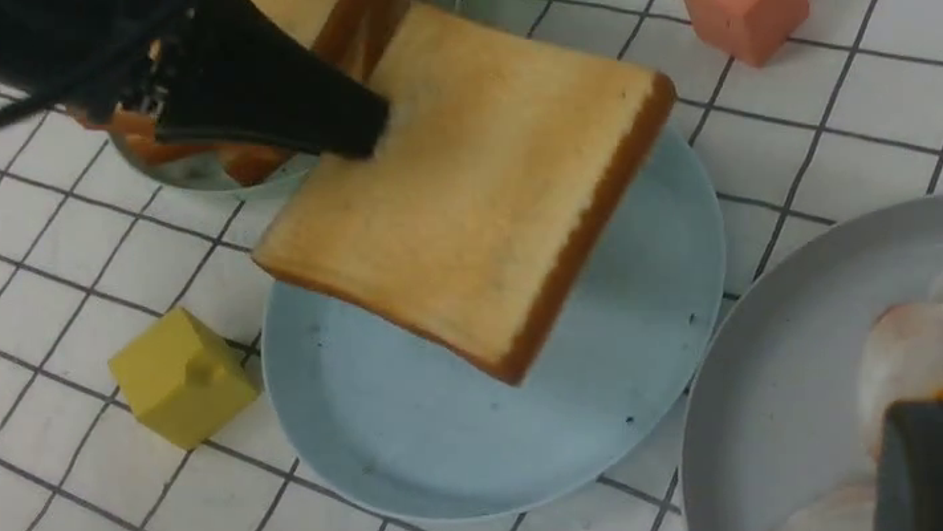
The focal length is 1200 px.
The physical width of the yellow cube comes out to 4.3 cm.
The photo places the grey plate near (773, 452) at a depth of 40.5 cm.
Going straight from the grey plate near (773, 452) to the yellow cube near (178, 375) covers 22.5 cm.
